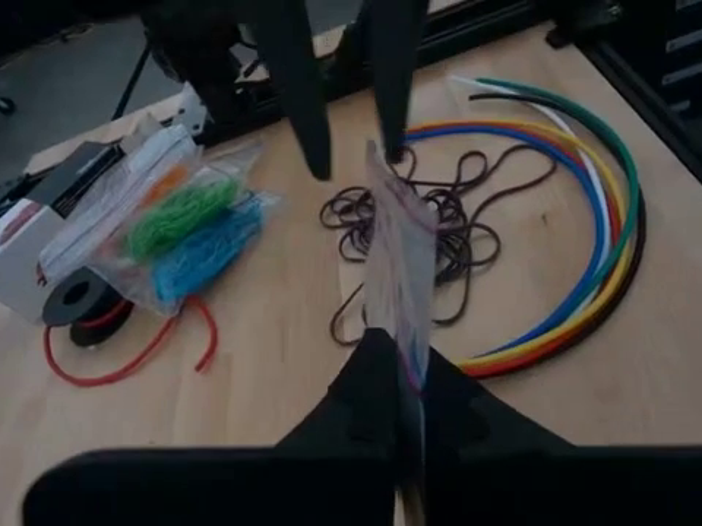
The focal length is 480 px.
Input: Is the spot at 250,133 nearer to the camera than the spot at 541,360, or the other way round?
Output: The spot at 541,360.
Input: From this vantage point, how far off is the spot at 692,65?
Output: 0.525 m.
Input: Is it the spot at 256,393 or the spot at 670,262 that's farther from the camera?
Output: The spot at 256,393.
